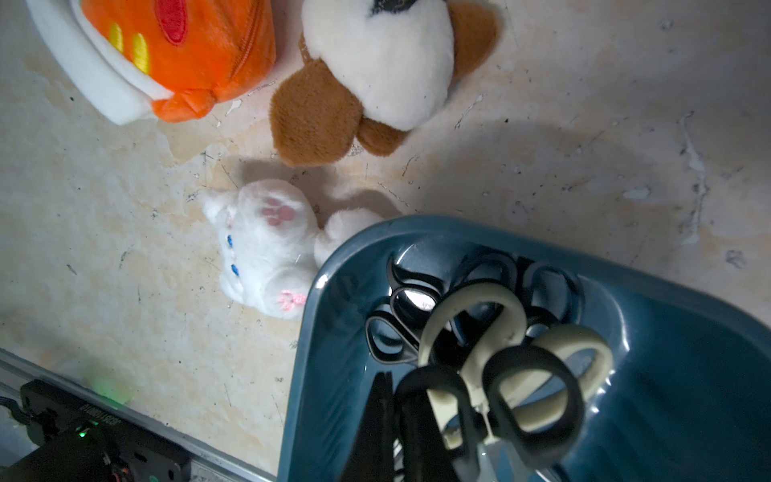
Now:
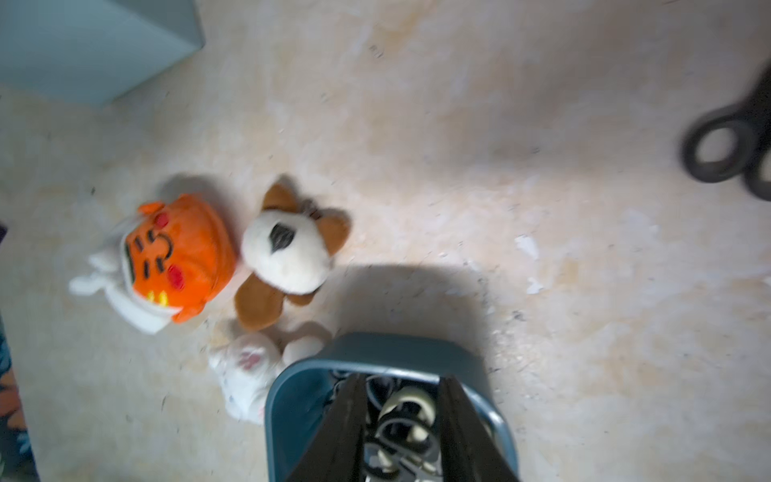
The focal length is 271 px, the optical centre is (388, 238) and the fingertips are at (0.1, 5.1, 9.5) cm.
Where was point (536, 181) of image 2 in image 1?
out of view
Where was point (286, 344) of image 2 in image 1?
[333, 214]
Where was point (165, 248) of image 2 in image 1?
out of view
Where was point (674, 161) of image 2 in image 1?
out of view
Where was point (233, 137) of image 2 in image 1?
out of view
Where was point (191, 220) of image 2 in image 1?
out of view
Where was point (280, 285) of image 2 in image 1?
[365, 93]
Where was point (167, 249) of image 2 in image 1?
out of view
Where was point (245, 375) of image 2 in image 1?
[269, 233]
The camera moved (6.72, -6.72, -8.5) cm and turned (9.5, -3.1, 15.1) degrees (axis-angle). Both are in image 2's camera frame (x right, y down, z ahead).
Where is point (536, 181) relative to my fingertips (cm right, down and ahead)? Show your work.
Same point in image 1: out of view, so can't triangulate
Depth by eye: about 18.8 cm
Right of the camera: about 10.2 cm
Down from the camera: about -3.7 cm
Offset = (right, down, depth) - fingertips = (10.2, -3.7, 18.8) - (0.1, 5.1, 9.5) = (10.1, -8.8, 9.3) cm
Between the fingers? no
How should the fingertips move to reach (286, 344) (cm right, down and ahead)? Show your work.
Same point in image 1: (333, 214)
Lens distortion: small, but non-square pixels can throw off triangulation
Depth by eye: about 23.1 cm
Right of the camera: about -8.7 cm
Down from the camera: about 8.5 cm
Offset = (right, down, depth) - fingertips = (-8.7, 8.5, 23.1) - (0.1, 5.1, 9.5) = (-8.8, 3.4, 13.6) cm
Between the fingers? no
